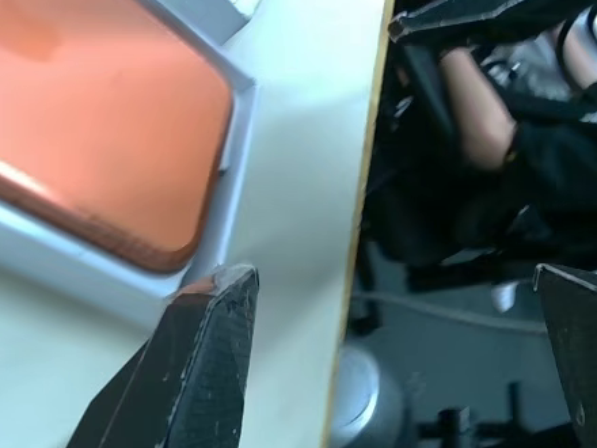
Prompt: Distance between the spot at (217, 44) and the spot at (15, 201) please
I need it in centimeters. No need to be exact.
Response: 11 centimeters

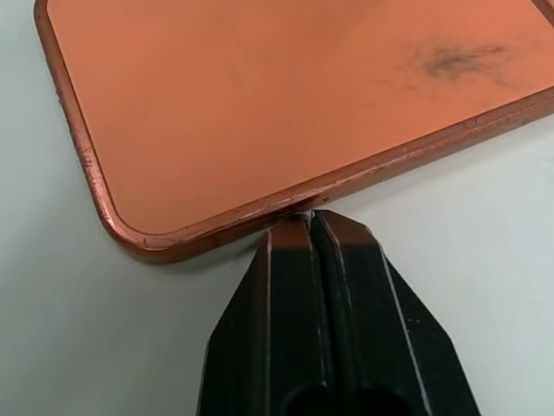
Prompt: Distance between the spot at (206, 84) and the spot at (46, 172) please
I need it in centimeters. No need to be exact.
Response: 4 centimeters

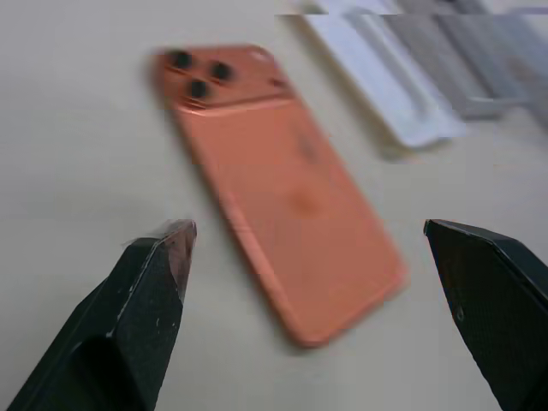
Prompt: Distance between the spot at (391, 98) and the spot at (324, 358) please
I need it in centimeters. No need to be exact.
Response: 19 centimeters

